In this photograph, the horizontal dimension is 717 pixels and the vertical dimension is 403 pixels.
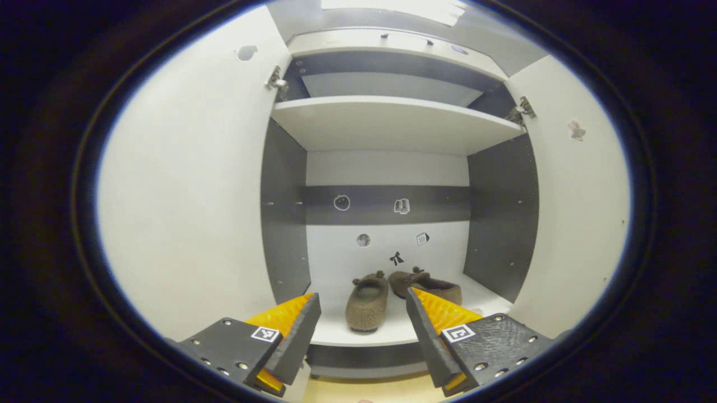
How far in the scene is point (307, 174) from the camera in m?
0.478

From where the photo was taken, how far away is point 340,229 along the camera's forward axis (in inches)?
18.97

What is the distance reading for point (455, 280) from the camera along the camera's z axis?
0.454 meters

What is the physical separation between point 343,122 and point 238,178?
23.4 cm

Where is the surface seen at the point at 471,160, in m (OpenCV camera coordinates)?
(0.354, -0.157, 0.476)

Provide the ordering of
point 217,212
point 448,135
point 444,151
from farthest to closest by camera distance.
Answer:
point 444,151 → point 448,135 → point 217,212

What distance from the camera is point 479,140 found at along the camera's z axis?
1.154 ft

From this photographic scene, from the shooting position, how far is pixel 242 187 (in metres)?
0.175

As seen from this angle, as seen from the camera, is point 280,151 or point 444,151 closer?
point 280,151

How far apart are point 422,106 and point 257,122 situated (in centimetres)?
25.7

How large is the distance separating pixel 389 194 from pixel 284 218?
290 millimetres

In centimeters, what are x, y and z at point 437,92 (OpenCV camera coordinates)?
(20.7, -33.9, 35.4)

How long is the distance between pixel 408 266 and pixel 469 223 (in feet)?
0.825

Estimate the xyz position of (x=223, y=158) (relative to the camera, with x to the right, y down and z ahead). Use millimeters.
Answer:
(-138, -53, 136)

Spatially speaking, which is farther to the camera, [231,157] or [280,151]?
[280,151]

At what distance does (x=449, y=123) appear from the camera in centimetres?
29.5

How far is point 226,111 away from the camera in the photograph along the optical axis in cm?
12.1

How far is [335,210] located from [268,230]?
9.20 inches

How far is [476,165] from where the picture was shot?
452mm

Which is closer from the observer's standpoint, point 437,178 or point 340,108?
point 340,108

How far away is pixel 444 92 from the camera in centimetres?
34.8

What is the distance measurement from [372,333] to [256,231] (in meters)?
0.297

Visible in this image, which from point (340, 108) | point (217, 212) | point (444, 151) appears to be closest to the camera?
point (217, 212)
